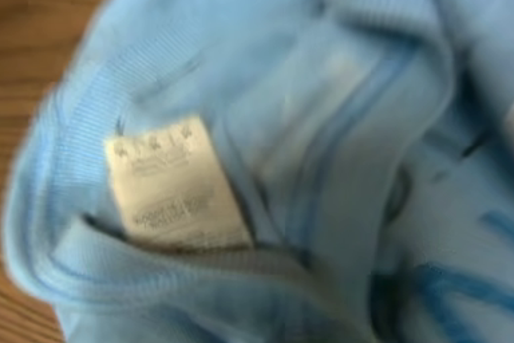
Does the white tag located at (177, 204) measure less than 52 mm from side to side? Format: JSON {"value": true}
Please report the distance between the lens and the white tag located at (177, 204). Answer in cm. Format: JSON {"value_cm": 16.2}
